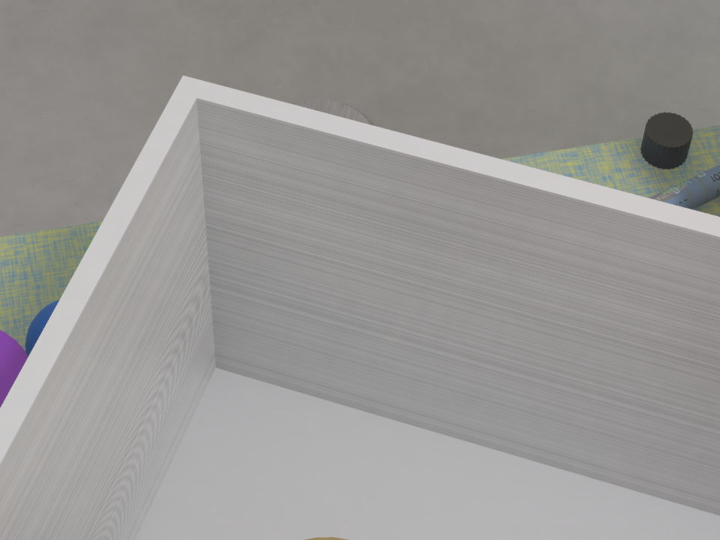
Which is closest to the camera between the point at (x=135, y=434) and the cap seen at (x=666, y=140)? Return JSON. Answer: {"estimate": "point at (x=135, y=434)"}
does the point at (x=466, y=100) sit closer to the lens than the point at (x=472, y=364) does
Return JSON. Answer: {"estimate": false}
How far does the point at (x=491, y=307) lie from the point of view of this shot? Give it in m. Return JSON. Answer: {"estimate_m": 0.848}
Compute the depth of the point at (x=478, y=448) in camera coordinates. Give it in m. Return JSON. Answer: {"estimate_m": 0.943}
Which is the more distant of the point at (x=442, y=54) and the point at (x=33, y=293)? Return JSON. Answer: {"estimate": "point at (x=442, y=54)"}
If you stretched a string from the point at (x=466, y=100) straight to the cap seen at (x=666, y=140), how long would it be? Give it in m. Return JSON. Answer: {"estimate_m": 1.016}
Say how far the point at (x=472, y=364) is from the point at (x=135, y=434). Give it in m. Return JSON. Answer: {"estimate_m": 0.173}
